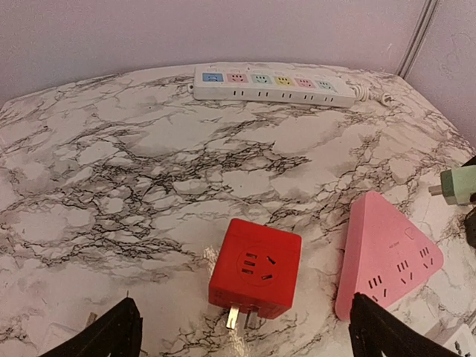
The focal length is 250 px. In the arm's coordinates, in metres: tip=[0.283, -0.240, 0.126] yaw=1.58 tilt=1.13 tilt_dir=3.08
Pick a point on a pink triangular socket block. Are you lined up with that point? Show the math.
Pink triangular socket block: at (390, 256)
Where the gripper would land, going straight down: (225, 338)
Gap right in the image ≈ 0.157 m
Gap up in the image ≈ 0.061 m
Image right, in the arm's axes = (cos(yaw), sin(yaw)) = (cos(1.58), sin(1.58)) = (-0.009, 1.000)
Image up, in the arm's axes = (-sin(yaw), cos(yaw)) = (-1.000, -0.009)
Move = gap right · image right + gap up · image up = 0.157 · (-0.009, 1.000) + 0.061 · (-1.000, -0.009) = (-0.062, 0.156) m
Target = tip + move = (0.283, -0.240) + (-0.062, 0.156) = (0.221, -0.084) m
Length of the move = √((-0.062)² + 0.156²) = 0.168 m
Lined up (within 0.02 m)? 0.168 ≥ 0.02, so no
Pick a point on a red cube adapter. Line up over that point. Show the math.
Red cube adapter: at (255, 273)
Where the gripper would land, going straight down: (225, 338)
Gap right in the image ≈ 0.016 m
Gap up in the image ≈ 0.041 m
Image right, in the arm's axes = (cos(yaw), sin(yaw)) = (cos(1.58), sin(1.58)) = (-0.009, 1.000)
Image up, in the arm's axes = (-sin(yaw), cos(yaw)) = (-1.000, -0.009)
Move = gap right · image right + gap up · image up = 0.016 · (-0.009, 1.000) + 0.041 · (-1.000, -0.009) = (-0.041, 0.016) m
Target = tip + move = (0.283, -0.240) + (-0.041, 0.016) = (0.242, -0.224) m
Length of the move = √((-0.041)² + 0.016²) = 0.044 m
Already lined up (within 0.02 m)? 0.044 ≥ 0.02, so no
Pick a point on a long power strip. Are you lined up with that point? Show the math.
Long power strip: at (236, 82)
Where the gripper would land, going straight down: (225, 338)
Gap right in the image ≈ 0.002 m
Gap up in the image ≈ 0.364 m
Image right, in the arm's axes = (cos(yaw), sin(yaw)) = (cos(1.58), sin(1.58)) = (-0.009, 1.000)
Image up, in the arm's axes = (-sin(yaw), cos(yaw)) = (-1.000, -0.009)
Move = gap right · image right + gap up · image up = 0.002 · (-0.009, 1.000) + 0.364 · (-1.000, -0.009) = (-0.364, -0.001) m
Target = tip + move = (0.283, -0.240) + (-0.364, -0.001) = (-0.081, -0.241) m
Length of the move = √((-0.364)² + (-0.001)²) = 0.364 m
Lined up (within 0.02 m)? 0.364 ≥ 0.02, so no
